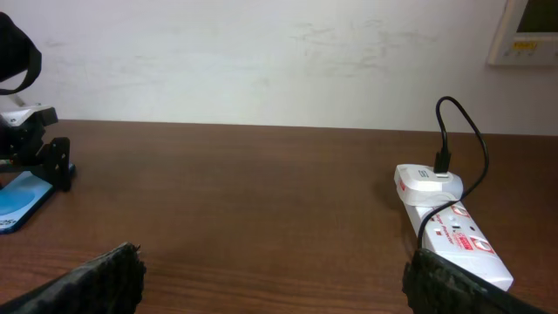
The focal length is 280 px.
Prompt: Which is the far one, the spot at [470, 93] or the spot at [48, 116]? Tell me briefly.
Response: That would be the spot at [470, 93].

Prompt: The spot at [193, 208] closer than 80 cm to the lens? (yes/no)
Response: yes

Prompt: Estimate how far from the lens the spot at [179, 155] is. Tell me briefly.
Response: The spot at [179, 155] sits about 51.5 cm away.

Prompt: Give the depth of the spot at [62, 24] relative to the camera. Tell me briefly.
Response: Close to 57.6 cm.

